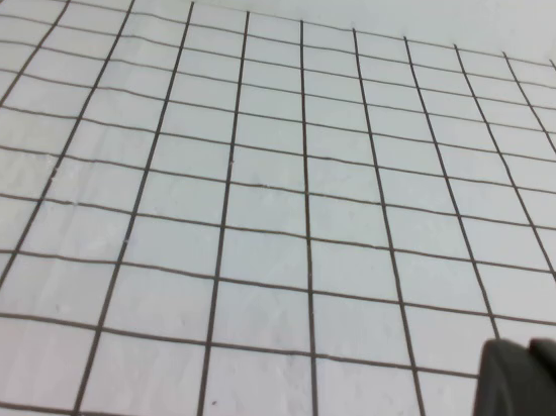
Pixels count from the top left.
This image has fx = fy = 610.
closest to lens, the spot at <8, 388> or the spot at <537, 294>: the spot at <8, 388>
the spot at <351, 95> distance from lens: 46.8 cm
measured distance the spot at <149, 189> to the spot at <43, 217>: 5.8 cm
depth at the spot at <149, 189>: 34.6 cm
